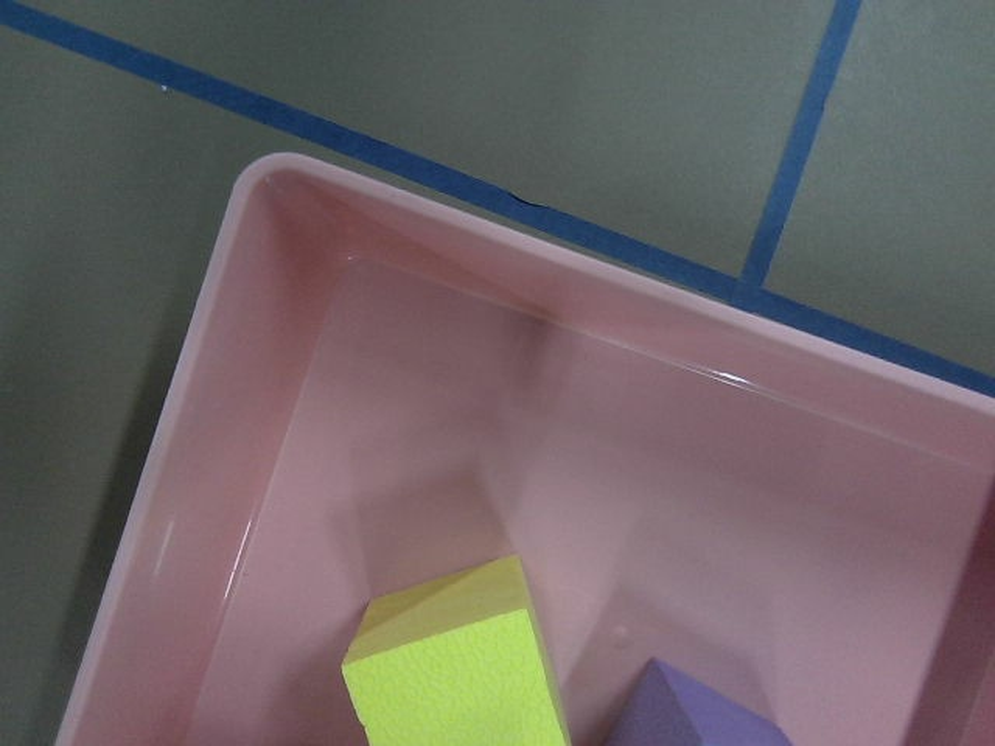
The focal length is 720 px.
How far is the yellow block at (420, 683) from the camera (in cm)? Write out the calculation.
Real size ≈ 6.3 cm
Edge pixels: (352, 703), (543, 648)
Size in the image = √((543 - 352)² + (703 - 648)²) = 199 px
Distance = focal length × real size / size in the image = 720 × 6.3 / 199 = 22.8 cm
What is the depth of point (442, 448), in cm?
28.8
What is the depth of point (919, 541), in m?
0.29
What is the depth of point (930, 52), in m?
0.29
